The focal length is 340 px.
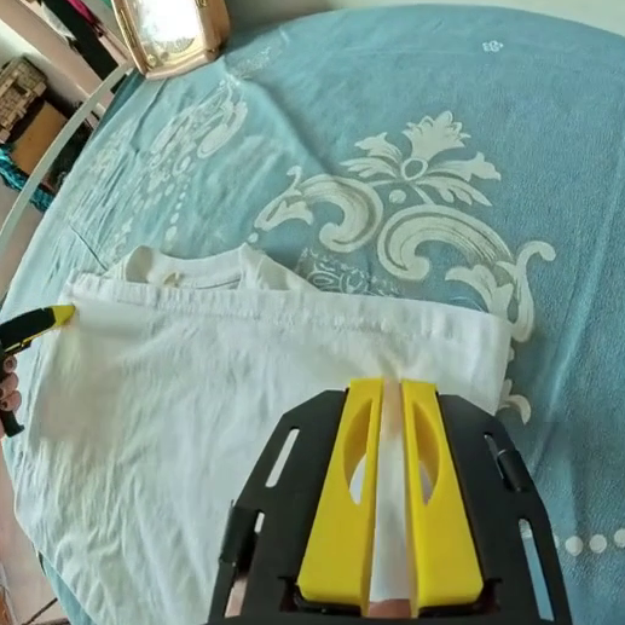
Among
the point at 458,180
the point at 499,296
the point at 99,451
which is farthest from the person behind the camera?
the point at 99,451

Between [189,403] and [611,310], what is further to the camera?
[189,403]

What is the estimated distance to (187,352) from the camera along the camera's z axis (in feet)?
1.014

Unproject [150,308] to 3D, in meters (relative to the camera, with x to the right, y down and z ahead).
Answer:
(-0.179, -0.010, 0.363)

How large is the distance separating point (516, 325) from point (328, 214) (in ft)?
0.606

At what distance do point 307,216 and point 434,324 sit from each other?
0.163 metres

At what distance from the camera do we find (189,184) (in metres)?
0.450

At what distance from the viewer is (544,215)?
0.208 metres

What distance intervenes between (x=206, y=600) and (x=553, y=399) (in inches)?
12.16

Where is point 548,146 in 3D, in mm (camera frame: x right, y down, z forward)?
(183, -152, 227)

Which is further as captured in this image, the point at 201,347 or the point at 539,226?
the point at 201,347

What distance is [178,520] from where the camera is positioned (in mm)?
250

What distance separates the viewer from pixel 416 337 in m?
0.211

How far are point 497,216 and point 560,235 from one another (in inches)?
1.90

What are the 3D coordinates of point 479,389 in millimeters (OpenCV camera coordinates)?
(96, 42, 175)

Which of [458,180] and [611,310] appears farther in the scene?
[458,180]

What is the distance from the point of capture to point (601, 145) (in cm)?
20.4

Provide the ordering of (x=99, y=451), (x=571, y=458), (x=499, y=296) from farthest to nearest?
(x=99, y=451) → (x=499, y=296) → (x=571, y=458)

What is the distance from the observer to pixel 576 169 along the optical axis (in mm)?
208

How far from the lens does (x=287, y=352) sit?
254mm

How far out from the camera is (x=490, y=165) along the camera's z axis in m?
0.245

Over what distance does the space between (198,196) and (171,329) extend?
0.182 m

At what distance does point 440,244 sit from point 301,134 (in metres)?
0.227
